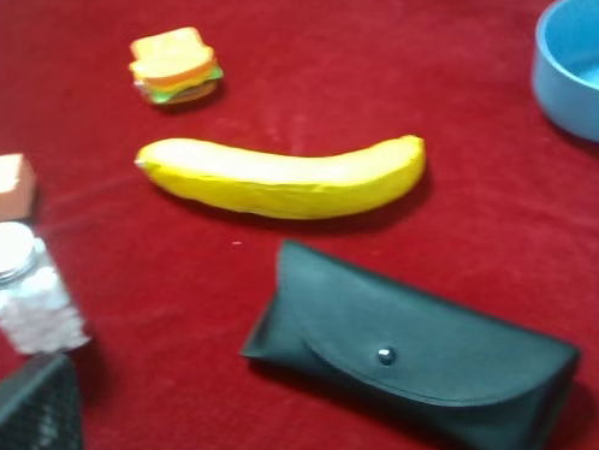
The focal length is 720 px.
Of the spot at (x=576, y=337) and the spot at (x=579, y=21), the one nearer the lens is the spot at (x=576, y=337).
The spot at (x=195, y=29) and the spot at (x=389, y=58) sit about 164 mm from each other.
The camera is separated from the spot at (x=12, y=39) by 618 mm.
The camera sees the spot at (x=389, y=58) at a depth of 564 mm.
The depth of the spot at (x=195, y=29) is 604 mm.
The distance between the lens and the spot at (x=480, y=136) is 505 mm.
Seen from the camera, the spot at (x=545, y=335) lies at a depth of 370 mm.
